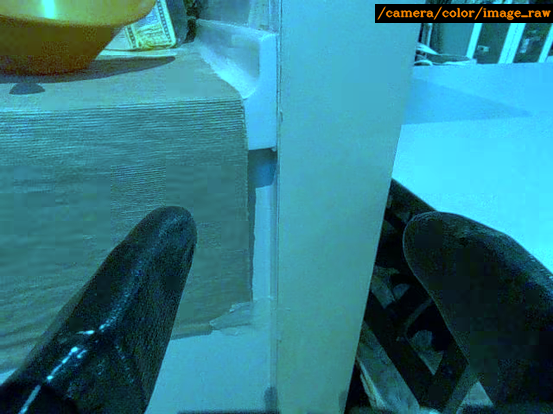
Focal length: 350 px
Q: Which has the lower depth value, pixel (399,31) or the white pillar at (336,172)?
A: pixel (399,31)
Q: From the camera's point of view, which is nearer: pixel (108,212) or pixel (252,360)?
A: pixel (108,212)
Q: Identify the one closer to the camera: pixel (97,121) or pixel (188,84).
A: pixel (97,121)
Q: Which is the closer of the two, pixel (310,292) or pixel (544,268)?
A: pixel (544,268)
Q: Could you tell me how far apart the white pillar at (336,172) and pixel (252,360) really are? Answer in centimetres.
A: roughly 21.8 centimetres
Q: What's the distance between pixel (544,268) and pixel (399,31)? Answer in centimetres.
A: roughly 18.8 centimetres
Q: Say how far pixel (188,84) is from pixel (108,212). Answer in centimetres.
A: roughly 9.5 centimetres
